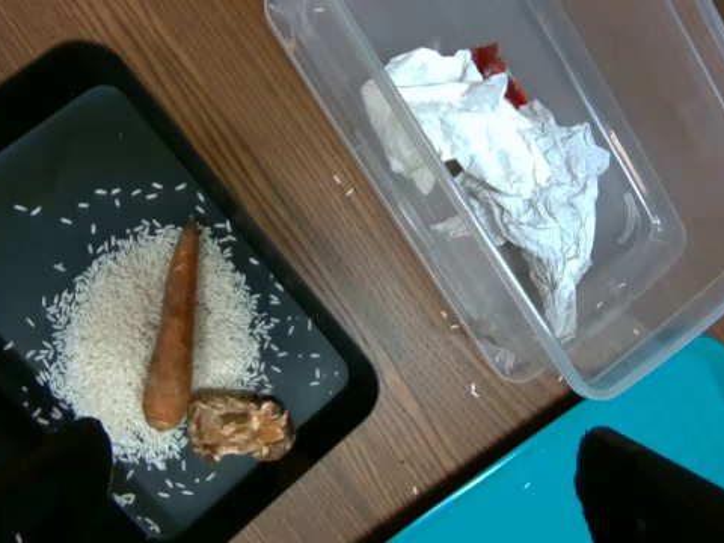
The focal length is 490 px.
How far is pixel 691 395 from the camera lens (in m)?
0.398

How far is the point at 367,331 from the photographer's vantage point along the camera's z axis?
337 millimetres

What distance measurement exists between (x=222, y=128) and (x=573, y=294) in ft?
0.838

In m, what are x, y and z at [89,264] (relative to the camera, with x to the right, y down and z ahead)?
(-0.166, -0.004, 0.292)

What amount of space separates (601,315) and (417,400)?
15.4cm

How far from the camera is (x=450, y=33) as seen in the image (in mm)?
346

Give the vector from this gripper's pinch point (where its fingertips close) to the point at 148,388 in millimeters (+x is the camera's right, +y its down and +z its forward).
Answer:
(-119, 33, 182)

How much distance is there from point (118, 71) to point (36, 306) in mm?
148

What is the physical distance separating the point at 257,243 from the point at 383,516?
8.18 inches

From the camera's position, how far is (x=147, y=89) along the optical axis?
11.31 inches

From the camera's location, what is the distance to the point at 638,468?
0.078 m

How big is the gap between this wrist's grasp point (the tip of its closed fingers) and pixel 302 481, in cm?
25.9

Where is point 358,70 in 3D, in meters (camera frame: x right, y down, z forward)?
(-0.002, -0.115, 0.281)

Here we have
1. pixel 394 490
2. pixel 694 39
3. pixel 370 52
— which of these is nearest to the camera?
pixel 370 52

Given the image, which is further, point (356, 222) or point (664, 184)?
point (664, 184)

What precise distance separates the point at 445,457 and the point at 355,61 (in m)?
0.269

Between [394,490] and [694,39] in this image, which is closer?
[694,39]

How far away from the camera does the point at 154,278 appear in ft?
0.978

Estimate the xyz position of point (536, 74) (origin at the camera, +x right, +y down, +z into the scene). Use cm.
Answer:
(12.7, -14.4, 36.1)

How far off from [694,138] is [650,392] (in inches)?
7.66

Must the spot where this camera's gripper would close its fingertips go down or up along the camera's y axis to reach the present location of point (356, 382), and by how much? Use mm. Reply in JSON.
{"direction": "down", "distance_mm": 41}

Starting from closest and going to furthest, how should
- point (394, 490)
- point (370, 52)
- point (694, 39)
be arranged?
point (370, 52), point (694, 39), point (394, 490)

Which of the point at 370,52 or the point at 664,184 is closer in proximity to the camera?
the point at 370,52

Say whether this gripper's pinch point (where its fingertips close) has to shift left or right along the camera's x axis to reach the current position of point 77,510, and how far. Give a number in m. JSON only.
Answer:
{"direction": "left", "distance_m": 0.046}

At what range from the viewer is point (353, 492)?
13.19 inches

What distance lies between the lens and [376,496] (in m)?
0.339

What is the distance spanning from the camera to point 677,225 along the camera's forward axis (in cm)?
37.6
